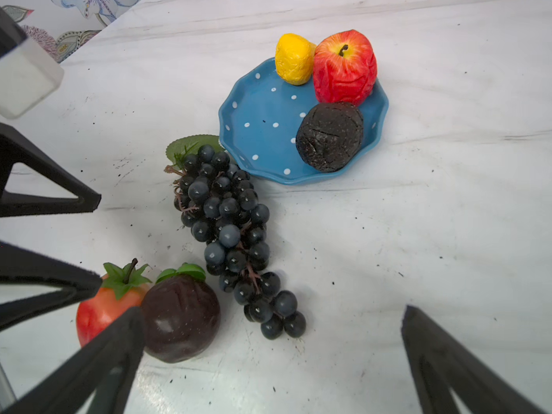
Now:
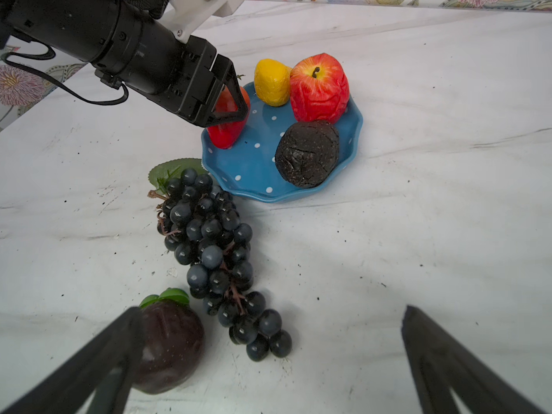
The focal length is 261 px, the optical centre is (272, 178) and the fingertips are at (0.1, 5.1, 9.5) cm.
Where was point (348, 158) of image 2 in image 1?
[371, 143]
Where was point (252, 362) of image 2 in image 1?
[265, 339]
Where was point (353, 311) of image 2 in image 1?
[368, 298]
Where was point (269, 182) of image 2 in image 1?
[288, 164]
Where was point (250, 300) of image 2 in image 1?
[266, 280]
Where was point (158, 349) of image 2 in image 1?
[177, 322]
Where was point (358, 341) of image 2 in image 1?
[372, 327]
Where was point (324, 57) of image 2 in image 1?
[352, 34]
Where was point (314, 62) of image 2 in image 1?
[342, 39]
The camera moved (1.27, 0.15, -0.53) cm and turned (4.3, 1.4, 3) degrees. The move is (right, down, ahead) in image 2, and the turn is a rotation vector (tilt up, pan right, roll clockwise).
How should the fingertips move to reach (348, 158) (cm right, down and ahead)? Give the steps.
Match in image 1: (371, 143)
Lens distortion: small
Without the rotation = (371, 143) rotated by (-4.3, -1.4, -3) degrees = (362, 158)
Parallax in x = 362 - 348 = 14 px
Pixels from centre = 362 - 272 = 90 px
Depth = (focal length * move right - pixels from centre * move ahead) / parallax = (261 * 1.27 - 90 * (-0.53)) / 14 = (331.47 - (-47.7)) / 14 = 379.17 / 14 = 27.1 cm
Right of the camera = (x - centre x) * depth / focal length = (348 - 272) * 27.1 / 261 = 7.9 cm
Down from the camera = (y - centre y) * depth / focal length = (158 - 178) * 27.1 / 261 = -2.1 cm
Offset = (right, down, depth) - fingertips = (7.9, -2.1, 27.1) - (0.1, 5.1, 9.5) = (7.8, -7.2, 17.6) cm
Between the fingers? no
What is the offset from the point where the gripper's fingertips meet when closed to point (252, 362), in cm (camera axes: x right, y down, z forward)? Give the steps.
Match in image 1: (265, 339)
Lens distortion: small
Without the rotation = (265, 339) rotated by (-4.3, -1.4, -3) degrees = (267, 368)
Parallax in x = 267 - 252 = 15 px
Pixels from centre = 267 - 272 = -5 px
Depth = (focal length * move right - pixels from centre * move ahead) / parallax = (261 * 1.27 - (-5) * (-0.53)) / 15 = (331.47 - 2.65) / 15 = 328.82 / 15 = 21.9 cm
Right of the camera ~ -1.7 cm
Down from the camera ~ 14.4 cm
Offset = (right, down, depth) - fingertips = (-1.7, 14.4, 21.9) - (0.1, 5.1, 9.5) = (-1.8, 9.3, 12.4) cm
Between the fingers? no
